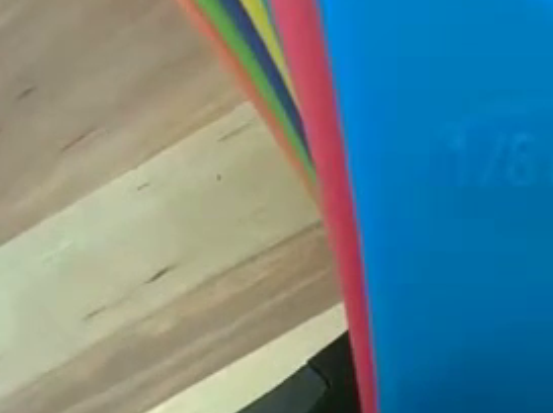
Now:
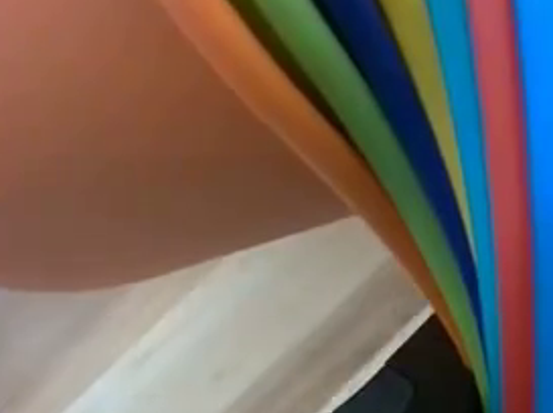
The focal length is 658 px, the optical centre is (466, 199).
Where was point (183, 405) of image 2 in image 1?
[265, 204]
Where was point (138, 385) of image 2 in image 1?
[222, 163]
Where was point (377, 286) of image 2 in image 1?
hidden
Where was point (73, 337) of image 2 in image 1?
[165, 81]
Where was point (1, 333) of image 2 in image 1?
[87, 51]
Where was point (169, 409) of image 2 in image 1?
[248, 204]
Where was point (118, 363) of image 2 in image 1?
[206, 129]
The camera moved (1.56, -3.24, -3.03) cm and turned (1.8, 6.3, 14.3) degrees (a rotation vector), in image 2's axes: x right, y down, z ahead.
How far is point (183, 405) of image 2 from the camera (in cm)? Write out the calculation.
Same point in image 1: (265, 204)
Lens distortion: small
Without the rotation = (265, 204) rotated by (-1.8, -6.3, -14.3) degrees = (194, 286)
Disparity in y = 286 − 405 = -119 px
Pixels from centre = 286 − 199 = 87 px
Depth = (focal length × move down − pixels from centre × move ahead) ÷ disparity = (658 × (-3.24) − 87 × (-3.03)) ÷ (-119) = (-2131.92 − (-263.61)) ÷ (-119) = -1868.31 ÷ (-119) = 15.7 cm
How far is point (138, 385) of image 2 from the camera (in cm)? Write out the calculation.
Same point in image 1: (222, 163)
Lens distortion: small
Without the rotation = (222, 163) rotated by (-1.8, -6.3, -14.3) degrees = (138, 256)
Disparity in y = 256 − 385 = -129 px
Pixels from centre = 256 − 199 = 57 px
Depth = (focal length × move down − pixels from centre × move ahead) ÷ disparity = (658 × (-3.24) − 57 × (-3.03)) ÷ (-129) = (-2131.92 − (-172.71)) ÷ (-129) = -1959.21 ÷ (-129) = 15.2 cm
